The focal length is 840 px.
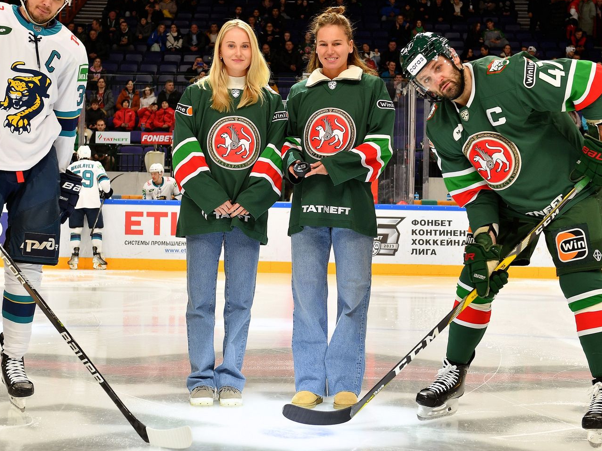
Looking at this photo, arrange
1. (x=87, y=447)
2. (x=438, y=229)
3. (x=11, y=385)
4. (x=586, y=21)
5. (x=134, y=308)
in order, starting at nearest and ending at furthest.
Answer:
(x=87, y=447) < (x=11, y=385) < (x=134, y=308) < (x=438, y=229) < (x=586, y=21)

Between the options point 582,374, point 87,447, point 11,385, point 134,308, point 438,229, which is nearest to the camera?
point 87,447

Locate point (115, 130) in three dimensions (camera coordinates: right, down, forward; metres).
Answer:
(-2.58, -1.32, 11.55)

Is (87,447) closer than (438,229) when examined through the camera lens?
Yes

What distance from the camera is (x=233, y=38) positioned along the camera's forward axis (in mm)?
3409

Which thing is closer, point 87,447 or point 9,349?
point 87,447

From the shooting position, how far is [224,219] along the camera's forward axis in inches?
131

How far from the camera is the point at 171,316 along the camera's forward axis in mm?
5967

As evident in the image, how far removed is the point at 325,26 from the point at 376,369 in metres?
1.72

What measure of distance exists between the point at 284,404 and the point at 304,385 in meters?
0.11

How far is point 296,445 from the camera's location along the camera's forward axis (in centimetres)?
281

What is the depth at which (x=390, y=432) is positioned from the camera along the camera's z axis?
9.85 ft

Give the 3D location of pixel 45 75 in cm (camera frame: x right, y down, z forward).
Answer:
(-103, -60, 334)

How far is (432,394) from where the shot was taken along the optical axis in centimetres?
325

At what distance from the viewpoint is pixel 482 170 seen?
320 cm

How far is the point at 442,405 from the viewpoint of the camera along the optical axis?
327cm

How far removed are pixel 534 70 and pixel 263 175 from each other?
111cm

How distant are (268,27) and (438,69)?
1319 centimetres

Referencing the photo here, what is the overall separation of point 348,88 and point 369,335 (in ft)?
7.38

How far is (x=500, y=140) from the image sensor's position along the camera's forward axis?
3133mm

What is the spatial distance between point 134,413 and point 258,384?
0.74m

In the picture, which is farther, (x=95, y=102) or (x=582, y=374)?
(x=95, y=102)

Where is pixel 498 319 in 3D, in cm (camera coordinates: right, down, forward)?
(143, 68, 615)
